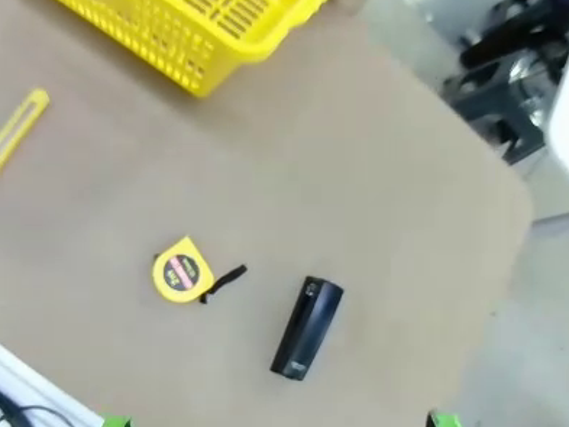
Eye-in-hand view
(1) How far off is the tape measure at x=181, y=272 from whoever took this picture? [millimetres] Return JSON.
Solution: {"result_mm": 543}
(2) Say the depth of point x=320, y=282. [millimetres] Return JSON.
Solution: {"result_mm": 563}
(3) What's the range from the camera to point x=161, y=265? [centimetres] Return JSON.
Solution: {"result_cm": 53.6}
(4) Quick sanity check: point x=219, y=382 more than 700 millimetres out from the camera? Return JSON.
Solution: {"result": false}
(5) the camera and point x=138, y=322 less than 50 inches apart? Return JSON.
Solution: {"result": true}
